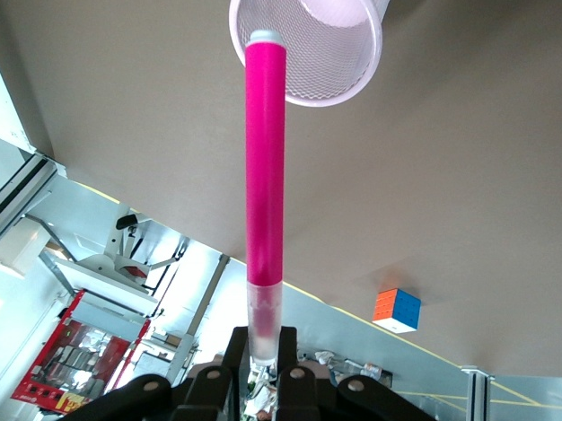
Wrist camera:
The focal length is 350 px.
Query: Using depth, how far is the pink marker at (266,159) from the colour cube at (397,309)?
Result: Approx. 58.8 cm
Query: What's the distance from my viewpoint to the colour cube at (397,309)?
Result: Approx. 62.8 cm
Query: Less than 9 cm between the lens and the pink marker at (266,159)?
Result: No
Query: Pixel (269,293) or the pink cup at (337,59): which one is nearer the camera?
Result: Pixel (269,293)
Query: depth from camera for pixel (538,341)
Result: Approx. 65.4 cm
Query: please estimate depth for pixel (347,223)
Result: Approx. 51.6 cm
